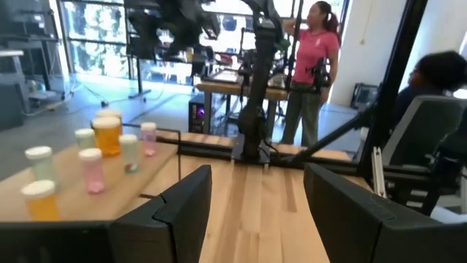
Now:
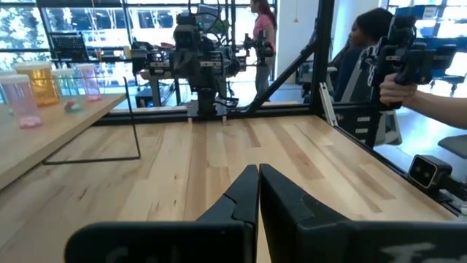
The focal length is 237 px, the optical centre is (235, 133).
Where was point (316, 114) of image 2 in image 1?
[363, 177]
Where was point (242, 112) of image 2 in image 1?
[286, 161]
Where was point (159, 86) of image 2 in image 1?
[212, 97]
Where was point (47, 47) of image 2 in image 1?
[125, 41]
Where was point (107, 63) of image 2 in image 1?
[170, 62]
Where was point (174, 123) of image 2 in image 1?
[217, 161]
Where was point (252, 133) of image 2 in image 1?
[290, 191]
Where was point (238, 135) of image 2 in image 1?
[277, 191]
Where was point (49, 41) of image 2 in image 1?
[127, 36]
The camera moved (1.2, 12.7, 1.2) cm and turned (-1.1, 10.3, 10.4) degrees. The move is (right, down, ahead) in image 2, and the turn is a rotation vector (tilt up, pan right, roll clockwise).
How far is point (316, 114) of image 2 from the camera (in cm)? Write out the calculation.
Same point in image 1: (363, 177)
Lens distortion: small
Corrected for the turn = (363, 177) rotated by (1.1, -10.3, -10.4) degrees = (317, 151)
Disparity in y = 151 - 114 = 37 px
Pixels from centre = 151 - 133 = 18 px
Depth = (focal length · move down - pixels from centre · move ahead) / disparity = (237 · 12.7 - 18 · 1.2) / 37 = (3009.9 - 21.6) / 37 = 2988.3 / 37 = 80.8 cm
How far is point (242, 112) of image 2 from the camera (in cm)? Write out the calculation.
Same point in image 1: (286, 161)
Lens distortion: small
Corrected for the turn = (286, 161) rotated by (1.1, -10.3, -10.4) degrees = (246, 150)
Disparity in y = 150 - 112 = 38 px
Pixels from centre = 150 - 133 = 17 px
Depth = (focal length · move down - pixels from centre · move ahead) / disparity = (237 · 12.7 - 17 · 1.2) / 38 = (3009.9 - 20.4) / 38 = 2989.5 / 38 = 78.7 cm
